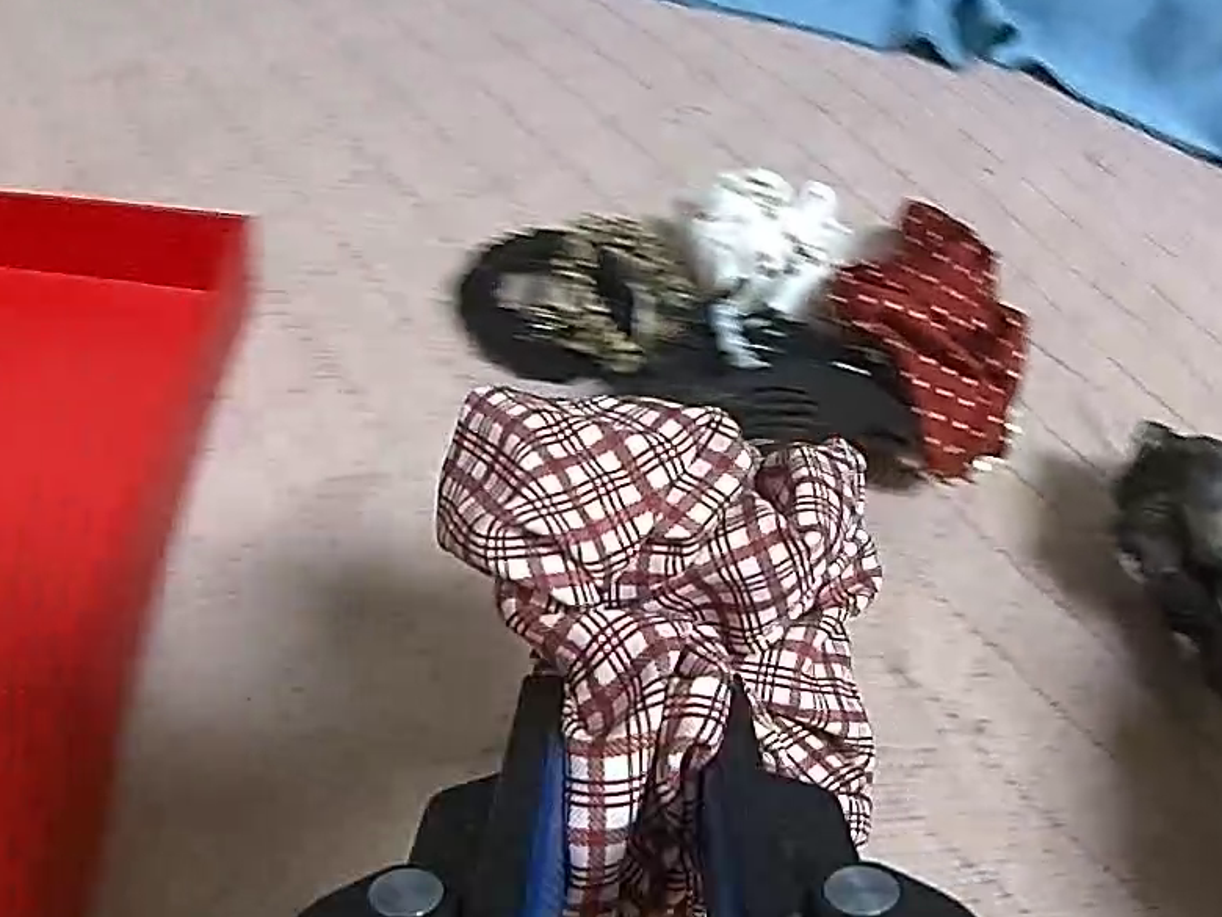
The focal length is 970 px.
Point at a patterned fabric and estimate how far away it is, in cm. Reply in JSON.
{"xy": [934, 306], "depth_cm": 28.5}
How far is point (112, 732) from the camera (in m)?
0.206
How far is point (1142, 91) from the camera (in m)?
0.530
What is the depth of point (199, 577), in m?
0.239
